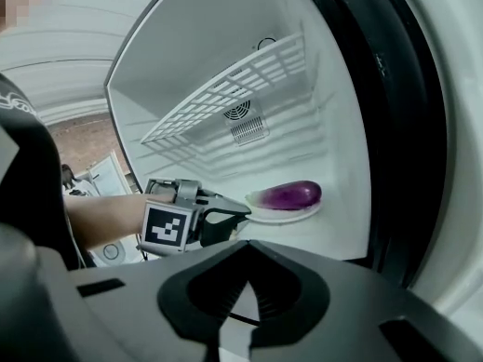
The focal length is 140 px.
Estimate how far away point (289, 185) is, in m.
0.257
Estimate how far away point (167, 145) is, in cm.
33.8
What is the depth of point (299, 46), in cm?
13.0
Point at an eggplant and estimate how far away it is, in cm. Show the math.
Pixel: (299, 194)
Edge pixels: (281, 185), (287, 210)
Apparent size = √((287 - 281)² + (210 - 185)²) = 26 px
Real size ≈ 4.7 cm
Distance = focal length · real size / apparent size = 140 · 4.7 / 26 = 25.3 cm
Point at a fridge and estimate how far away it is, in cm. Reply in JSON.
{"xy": [245, 47], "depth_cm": 26.6}
